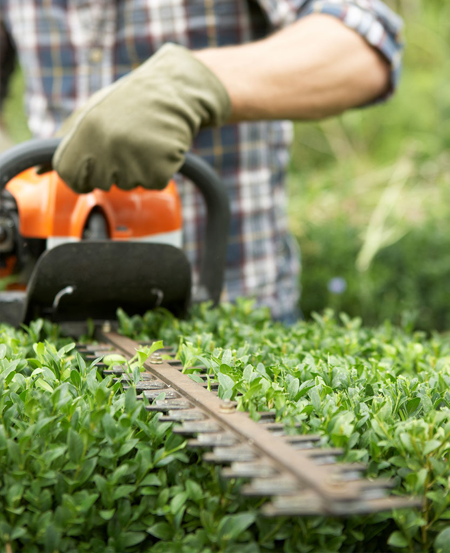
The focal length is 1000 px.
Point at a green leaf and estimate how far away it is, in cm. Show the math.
Location: (234, 526)
Edges: (218, 535), (253, 514)
Span in pixels = sqrt((253 - 218)^2 + (535 - 514)^2) = 41 px
Real span: about 2.6 cm
Depth = focal length * real span / span in pixels = 1000 * 2.6 / 41 = 63.4 cm
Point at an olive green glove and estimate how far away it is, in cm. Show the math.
Location: (141, 123)
Edges: (63, 178), (212, 73)
Span in pixels = sqrt((212 - 63)^2 + (178 - 73)^2) = 182 px
Real span: about 16.7 cm
Depth = focal length * real span / span in pixels = 1000 * 16.7 / 182 = 91.8 cm
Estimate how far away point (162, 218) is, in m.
0.945
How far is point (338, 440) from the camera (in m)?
0.672
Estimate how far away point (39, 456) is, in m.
0.668
